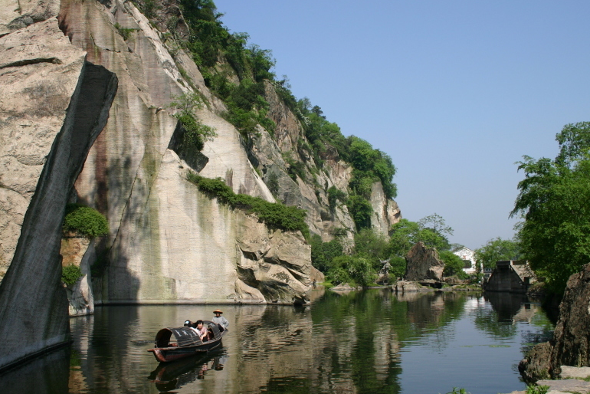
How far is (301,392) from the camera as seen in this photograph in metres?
14.4

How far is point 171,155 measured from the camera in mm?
40324

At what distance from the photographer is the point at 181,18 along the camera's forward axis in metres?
56.9

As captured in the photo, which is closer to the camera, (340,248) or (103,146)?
(103,146)

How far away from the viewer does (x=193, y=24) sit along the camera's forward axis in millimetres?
61781

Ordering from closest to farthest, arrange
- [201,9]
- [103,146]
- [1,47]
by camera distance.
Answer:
[1,47] < [103,146] < [201,9]

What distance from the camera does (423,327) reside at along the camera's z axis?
2859 cm

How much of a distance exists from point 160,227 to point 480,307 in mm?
24644

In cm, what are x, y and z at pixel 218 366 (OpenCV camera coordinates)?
(-253, 560, 1817)

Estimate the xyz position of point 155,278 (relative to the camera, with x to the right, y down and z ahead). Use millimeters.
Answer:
(-10064, 5872, 39440)

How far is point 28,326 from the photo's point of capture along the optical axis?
17409 mm

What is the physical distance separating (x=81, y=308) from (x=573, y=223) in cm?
2671

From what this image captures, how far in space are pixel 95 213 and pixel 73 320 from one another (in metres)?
6.33

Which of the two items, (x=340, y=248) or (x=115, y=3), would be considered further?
(x=340, y=248)

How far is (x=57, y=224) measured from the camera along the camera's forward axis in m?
18.1

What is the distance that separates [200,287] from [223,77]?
2832cm

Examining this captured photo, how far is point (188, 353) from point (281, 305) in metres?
22.4

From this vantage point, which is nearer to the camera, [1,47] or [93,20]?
[1,47]

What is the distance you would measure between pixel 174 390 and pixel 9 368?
563cm

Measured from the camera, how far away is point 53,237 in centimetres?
1777

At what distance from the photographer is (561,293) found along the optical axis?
33431 millimetres

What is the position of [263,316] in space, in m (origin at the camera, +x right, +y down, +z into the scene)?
(-1.86, 7.16, 32.81)

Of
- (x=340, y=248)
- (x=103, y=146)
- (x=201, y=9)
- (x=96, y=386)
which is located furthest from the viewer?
(x=340, y=248)
